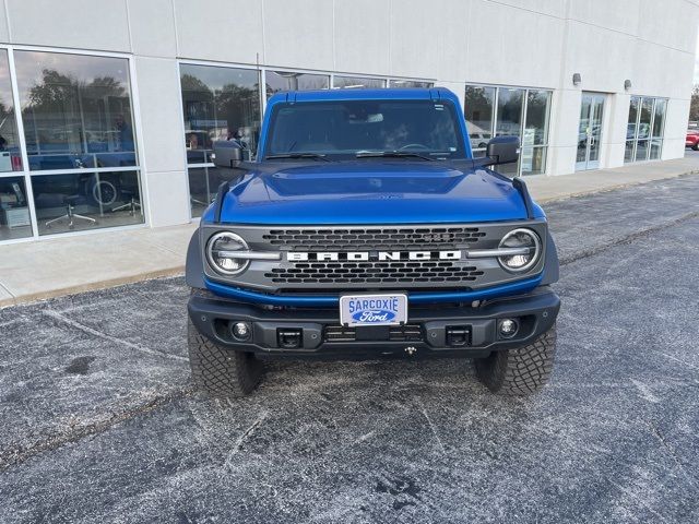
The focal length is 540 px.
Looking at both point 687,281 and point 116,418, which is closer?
point 116,418

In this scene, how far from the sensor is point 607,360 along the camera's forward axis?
4152 millimetres

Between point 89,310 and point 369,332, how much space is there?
12.3ft

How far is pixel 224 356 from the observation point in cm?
327

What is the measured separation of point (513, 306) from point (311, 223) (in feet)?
3.75

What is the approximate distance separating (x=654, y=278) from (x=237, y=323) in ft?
18.3

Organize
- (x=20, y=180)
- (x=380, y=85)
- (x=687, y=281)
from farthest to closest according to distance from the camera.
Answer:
(x=380, y=85)
(x=20, y=180)
(x=687, y=281)

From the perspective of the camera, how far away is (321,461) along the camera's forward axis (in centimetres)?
291

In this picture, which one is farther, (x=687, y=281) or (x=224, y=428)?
(x=687, y=281)

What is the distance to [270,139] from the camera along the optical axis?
14.1 ft

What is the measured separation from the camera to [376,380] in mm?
3820

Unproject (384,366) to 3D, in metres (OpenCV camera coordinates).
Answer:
(0.27, 0.78, 4.04)

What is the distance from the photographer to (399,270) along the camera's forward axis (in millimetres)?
2816

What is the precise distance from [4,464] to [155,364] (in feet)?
4.28

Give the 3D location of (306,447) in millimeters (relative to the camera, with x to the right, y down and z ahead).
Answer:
(-243, 1042, 3045)

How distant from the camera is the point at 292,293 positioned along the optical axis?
2.86 metres

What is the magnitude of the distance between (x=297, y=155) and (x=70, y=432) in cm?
238

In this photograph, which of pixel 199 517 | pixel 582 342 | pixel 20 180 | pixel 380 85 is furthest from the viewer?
pixel 380 85

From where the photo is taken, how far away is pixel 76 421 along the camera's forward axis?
131 inches

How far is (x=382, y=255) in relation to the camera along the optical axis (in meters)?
2.79

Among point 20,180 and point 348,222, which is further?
point 20,180

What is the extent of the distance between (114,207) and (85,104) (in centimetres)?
165

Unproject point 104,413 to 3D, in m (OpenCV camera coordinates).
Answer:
(-1.55, 0.96, 3.42)
